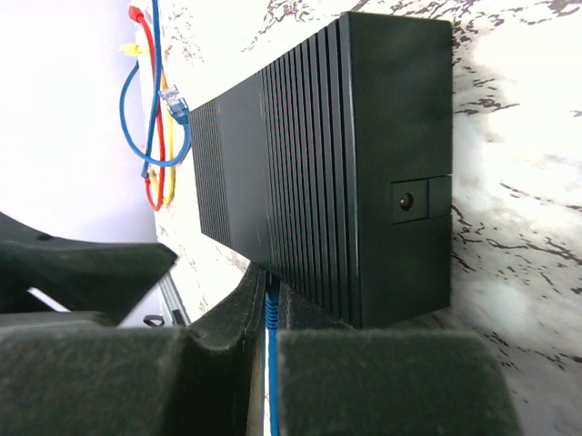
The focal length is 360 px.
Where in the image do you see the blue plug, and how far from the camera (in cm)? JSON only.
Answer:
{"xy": [271, 298], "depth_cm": 10.6}

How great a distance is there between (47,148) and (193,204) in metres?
0.375

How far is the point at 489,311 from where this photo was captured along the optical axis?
80 mm

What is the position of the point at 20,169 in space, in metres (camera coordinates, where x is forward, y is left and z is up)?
(0.545, 0.422, 0.078)

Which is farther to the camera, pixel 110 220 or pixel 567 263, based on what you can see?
pixel 110 220

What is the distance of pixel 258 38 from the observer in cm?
16.2

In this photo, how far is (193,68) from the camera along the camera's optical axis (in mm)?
269

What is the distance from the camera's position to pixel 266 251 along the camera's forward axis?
0.118 metres

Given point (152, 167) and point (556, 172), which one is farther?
point (152, 167)

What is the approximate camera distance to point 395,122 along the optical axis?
72 millimetres

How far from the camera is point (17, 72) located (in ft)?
1.664

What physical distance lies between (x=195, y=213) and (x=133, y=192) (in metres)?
0.358

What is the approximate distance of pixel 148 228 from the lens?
666mm

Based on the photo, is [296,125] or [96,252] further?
[96,252]

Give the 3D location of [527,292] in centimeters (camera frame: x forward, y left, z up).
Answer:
(7.1, -4.7, -1.5)

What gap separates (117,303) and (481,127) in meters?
0.193

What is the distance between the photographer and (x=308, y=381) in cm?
3.1

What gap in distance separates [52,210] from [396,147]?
0.660m
